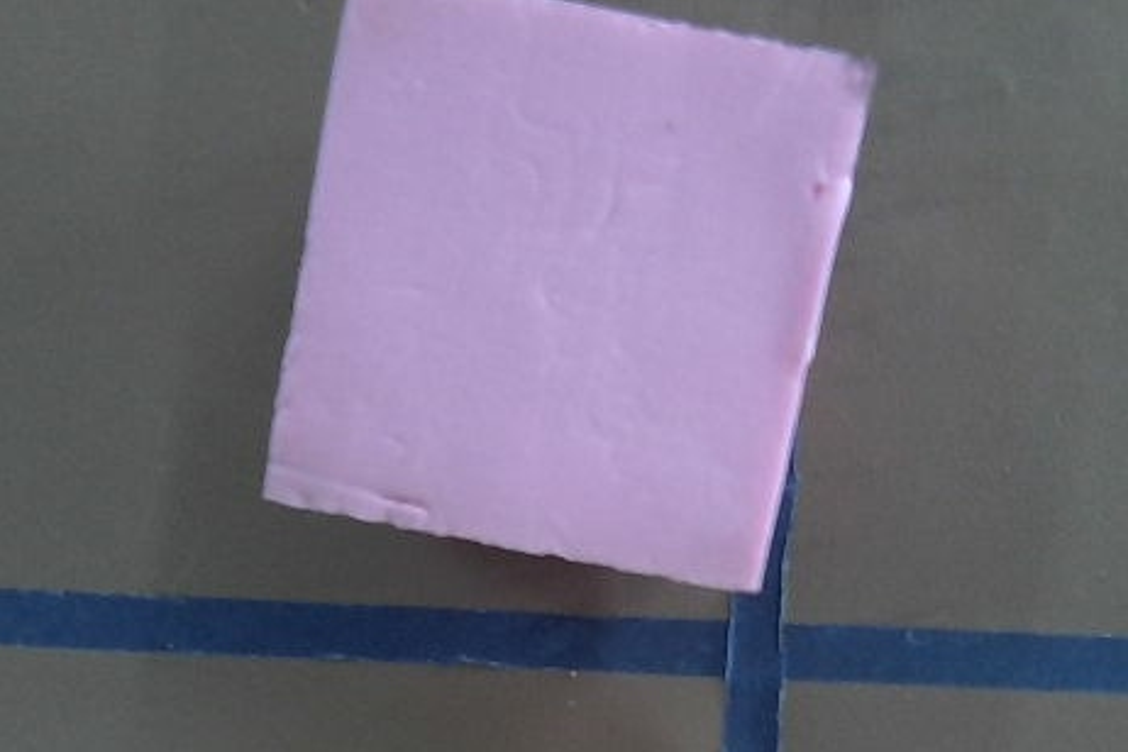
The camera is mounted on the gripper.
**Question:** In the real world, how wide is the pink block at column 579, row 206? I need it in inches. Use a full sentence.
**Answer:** The real width of the pink block at column 579, row 206 is roughly 2.4 inches.

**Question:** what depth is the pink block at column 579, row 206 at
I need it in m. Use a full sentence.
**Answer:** Measured from the camera, the pink block at column 579, row 206 is 0.131 meters away.

